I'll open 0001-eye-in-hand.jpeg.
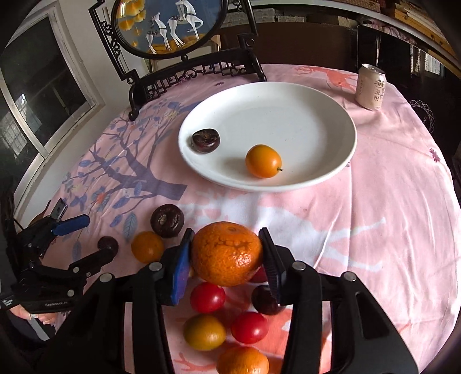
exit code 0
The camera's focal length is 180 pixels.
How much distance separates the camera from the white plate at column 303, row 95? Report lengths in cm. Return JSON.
{"estimate_cm": 26.8}

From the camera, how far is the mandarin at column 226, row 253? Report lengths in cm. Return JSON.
{"estimate_cm": 9.2}

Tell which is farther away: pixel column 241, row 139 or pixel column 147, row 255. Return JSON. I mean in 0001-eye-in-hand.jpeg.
{"estimate": "pixel column 241, row 139"}

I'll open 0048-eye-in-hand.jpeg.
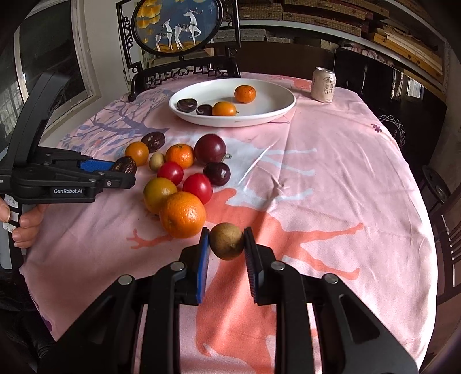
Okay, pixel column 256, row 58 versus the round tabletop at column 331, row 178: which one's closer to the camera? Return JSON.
{"estimate": "round tabletop at column 331, row 178"}

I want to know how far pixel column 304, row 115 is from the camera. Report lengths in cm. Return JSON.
{"estimate_cm": 30.9}

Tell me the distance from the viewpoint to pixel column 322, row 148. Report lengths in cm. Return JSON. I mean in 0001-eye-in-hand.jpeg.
{"estimate_cm": 20.9}

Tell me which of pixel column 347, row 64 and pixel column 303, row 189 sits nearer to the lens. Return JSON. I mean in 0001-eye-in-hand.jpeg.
{"estimate": "pixel column 303, row 189"}

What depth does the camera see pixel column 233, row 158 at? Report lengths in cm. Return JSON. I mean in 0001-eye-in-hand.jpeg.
{"estimate_cm": 23.2}

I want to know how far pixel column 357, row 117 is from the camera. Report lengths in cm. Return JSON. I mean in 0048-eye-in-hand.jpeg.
{"estimate_cm": 30.1}

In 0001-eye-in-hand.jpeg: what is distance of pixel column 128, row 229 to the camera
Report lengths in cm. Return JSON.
{"estimate_cm": 20.9}

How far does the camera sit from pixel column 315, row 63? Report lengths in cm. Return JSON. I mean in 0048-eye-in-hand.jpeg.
{"estimate_cm": 81.4}

